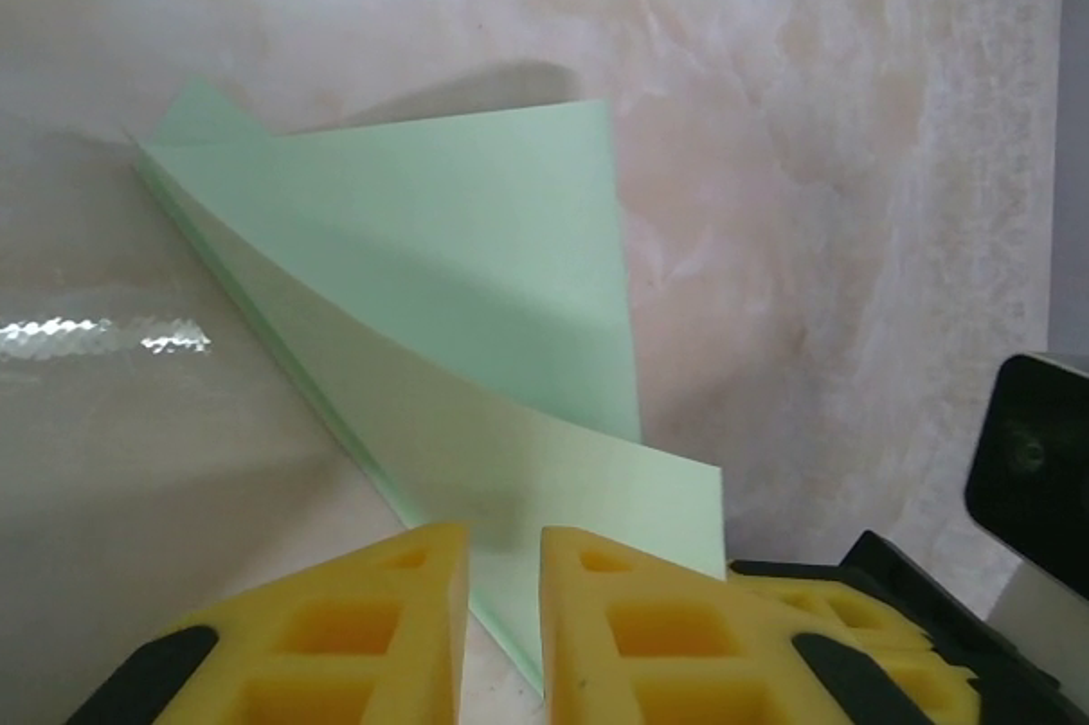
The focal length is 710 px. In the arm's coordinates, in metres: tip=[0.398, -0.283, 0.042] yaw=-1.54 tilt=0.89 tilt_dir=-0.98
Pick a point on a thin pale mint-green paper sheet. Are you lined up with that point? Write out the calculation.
Thin pale mint-green paper sheet: at (450, 450)
Where the gripper would land if lowered straight down: (398, 516)
Error right in the picture ≈ 0.009 m
Error up in the picture ≈ 0.010 m
Picture right, in the arm's axes = (cos(yaw), sin(yaw)) = (cos(-1.54), sin(-1.54)) = (0.031, -1.000)
Picture up, in the arm's axes = (-sin(yaw), cos(yaw)) = (1.000, 0.031)
Move = error right × picture right + error up × picture up = 0.009 × (0.031, -1.000) + 0.010 × (1.000, 0.031) = (0.010, -0.009) m
Goal = tip + move = (0.398, -0.283) + (0.010, -0.009) = (0.408, -0.292) m
Distance to move = √(0.010² + (-0.009)²) = 0.013 m
Lined up (within 0.02 m)? 0.013 < 0.02, so yes
